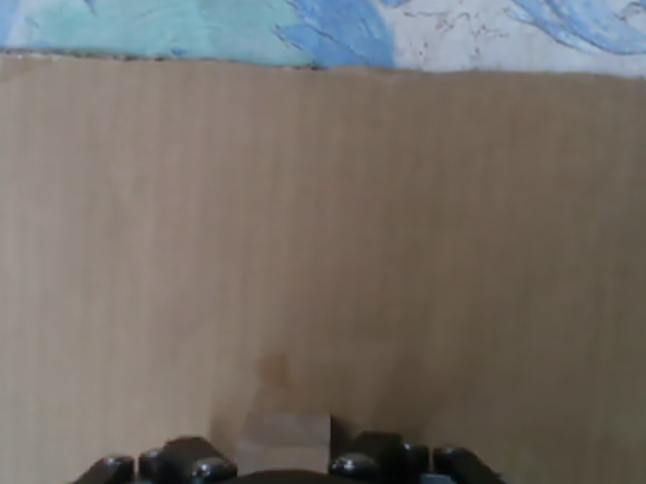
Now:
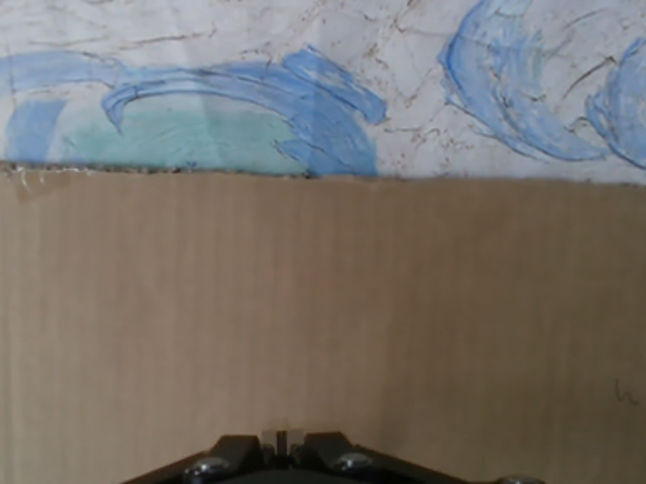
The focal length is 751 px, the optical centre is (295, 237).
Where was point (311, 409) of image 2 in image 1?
[310, 346]
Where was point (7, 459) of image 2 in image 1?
out of view
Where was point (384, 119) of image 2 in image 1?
[405, 0]
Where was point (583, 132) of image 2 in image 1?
[635, 20]
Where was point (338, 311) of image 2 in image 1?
[345, 228]
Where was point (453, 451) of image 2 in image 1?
[477, 399]
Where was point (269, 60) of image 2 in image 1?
out of view
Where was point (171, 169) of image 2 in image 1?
[152, 57]
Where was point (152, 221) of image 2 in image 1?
[129, 117]
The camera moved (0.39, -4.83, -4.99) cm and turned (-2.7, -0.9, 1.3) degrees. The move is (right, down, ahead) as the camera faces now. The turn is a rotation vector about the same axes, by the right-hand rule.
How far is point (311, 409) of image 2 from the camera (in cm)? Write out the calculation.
Same point in image 1: (310, 346)
Lens distortion: small
With the camera's turn undone = (310, 346) rotated by (2.7, 0.9, -1.3) degrees = (324, 310)
Parallax in y = 310 - 409 = -99 px
Pixels from centre = 310 - 237 = 73 px
Depth = (focal length * move down - pixels from centre * move ahead) / parallax = (751 * (-4.83) - 73 * (-4.99)) / (-99) = (-3627.33 - (-364.27)) / (-99) = -3263.06 / (-99) = 33.0 cm
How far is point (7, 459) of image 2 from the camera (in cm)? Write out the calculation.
Same point in image 1: out of view, so can't triangulate
Depth: about 34.4 cm
